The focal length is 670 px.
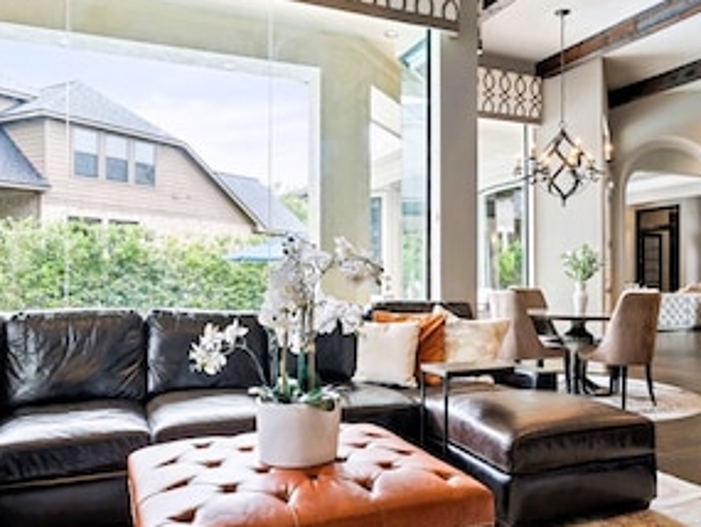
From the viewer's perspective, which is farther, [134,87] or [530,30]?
[530,30]

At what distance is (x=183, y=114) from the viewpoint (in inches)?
188

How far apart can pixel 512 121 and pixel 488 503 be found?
20.9ft

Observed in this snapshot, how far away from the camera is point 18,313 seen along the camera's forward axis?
355 cm

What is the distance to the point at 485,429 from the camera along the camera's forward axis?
9.19 ft

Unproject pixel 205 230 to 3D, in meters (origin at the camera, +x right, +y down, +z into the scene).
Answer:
(-0.96, -0.22, 4.73)

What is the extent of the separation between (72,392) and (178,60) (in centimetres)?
242

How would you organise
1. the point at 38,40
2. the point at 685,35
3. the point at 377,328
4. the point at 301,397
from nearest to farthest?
the point at 301,397 < the point at 377,328 < the point at 38,40 < the point at 685,35

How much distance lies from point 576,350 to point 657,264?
9.58 m

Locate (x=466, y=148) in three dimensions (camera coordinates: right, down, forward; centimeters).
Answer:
(87, -83, 490)

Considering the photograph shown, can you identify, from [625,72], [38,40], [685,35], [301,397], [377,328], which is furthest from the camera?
[625,72]

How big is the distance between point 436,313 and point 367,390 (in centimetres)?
66

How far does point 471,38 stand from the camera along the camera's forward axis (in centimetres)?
492

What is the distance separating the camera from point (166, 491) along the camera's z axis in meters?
1.99

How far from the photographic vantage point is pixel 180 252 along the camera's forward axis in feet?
15.2

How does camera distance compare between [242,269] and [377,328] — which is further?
[242,269]

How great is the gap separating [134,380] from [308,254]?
174 centimetres

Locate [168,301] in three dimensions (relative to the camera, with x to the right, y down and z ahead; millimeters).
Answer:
(-1175, 264, 4612)

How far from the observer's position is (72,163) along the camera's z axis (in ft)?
14.6

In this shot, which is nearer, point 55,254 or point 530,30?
point 55,254

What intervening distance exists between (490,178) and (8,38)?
7045 millimetres

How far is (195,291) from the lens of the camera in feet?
15.3

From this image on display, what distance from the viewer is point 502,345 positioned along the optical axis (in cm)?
384
